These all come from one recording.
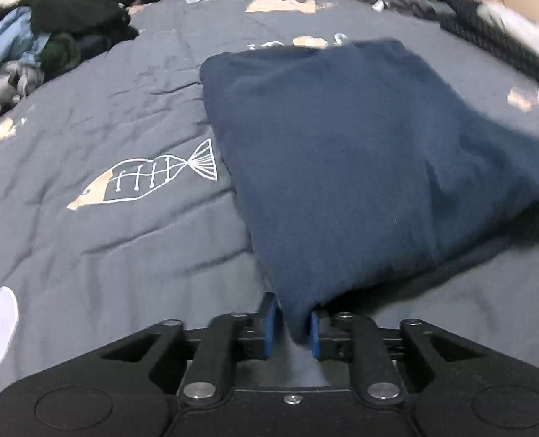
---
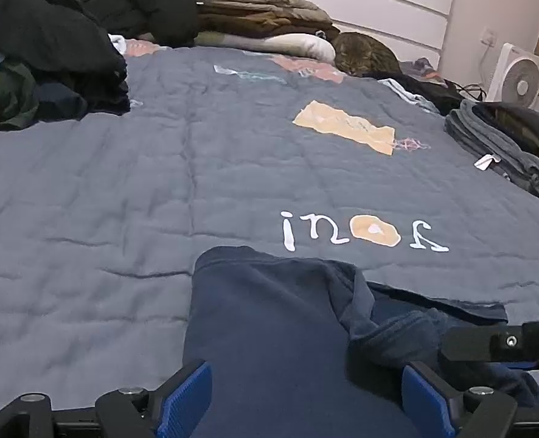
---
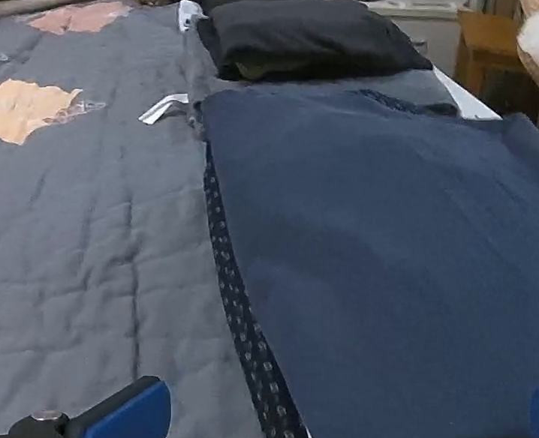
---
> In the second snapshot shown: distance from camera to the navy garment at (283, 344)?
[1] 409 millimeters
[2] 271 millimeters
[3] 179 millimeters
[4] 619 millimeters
2
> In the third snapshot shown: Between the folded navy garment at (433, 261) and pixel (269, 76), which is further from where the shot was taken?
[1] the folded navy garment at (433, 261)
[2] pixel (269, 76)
2
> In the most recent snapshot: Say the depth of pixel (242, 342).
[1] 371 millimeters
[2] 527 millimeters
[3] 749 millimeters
1
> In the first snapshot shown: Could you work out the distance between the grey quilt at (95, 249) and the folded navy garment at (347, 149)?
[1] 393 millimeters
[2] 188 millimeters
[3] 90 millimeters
2
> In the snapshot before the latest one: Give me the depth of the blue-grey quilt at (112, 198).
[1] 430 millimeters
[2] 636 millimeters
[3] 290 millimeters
1
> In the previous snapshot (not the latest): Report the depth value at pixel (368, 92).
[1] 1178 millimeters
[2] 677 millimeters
1
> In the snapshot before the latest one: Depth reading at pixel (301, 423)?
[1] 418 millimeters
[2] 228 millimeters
2
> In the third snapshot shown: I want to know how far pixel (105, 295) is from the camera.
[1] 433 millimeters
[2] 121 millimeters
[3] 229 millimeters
1
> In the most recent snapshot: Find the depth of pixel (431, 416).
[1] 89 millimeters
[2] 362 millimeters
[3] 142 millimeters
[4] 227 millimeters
4
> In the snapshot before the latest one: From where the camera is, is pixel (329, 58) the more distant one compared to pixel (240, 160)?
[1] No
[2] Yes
2
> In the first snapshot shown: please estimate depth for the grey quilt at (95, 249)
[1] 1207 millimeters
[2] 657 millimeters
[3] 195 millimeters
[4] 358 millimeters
3
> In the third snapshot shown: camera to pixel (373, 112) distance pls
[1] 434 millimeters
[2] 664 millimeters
1
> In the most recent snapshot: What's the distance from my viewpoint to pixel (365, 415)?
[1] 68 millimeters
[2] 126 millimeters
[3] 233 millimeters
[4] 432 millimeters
3
